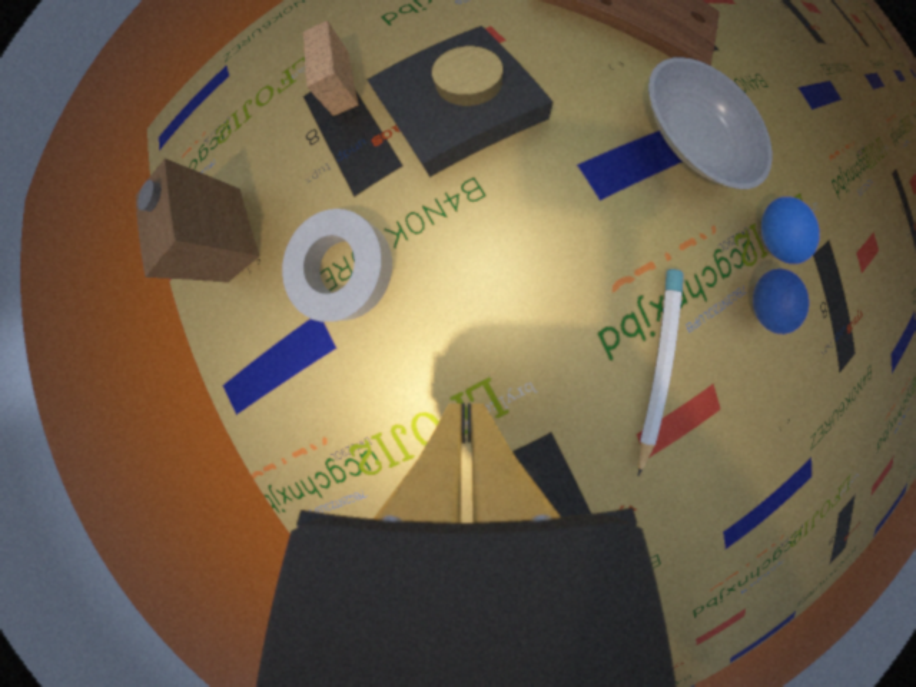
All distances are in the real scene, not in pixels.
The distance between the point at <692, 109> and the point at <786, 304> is 14 centimetres.
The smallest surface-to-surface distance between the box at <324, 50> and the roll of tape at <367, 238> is 8 centimetres.
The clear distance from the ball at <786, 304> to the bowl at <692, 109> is 5 centimetres.
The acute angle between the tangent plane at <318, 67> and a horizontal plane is 0°.
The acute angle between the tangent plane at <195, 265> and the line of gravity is 0°.
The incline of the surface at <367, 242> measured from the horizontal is 0°.
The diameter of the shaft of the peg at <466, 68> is 4 centimetres.
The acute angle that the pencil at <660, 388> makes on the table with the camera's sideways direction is 84°.
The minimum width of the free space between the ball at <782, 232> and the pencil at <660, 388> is 7 centimetres.
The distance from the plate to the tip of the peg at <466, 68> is 1 centimetre.
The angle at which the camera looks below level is 81°.
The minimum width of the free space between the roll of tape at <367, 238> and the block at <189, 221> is 4 centimetres.
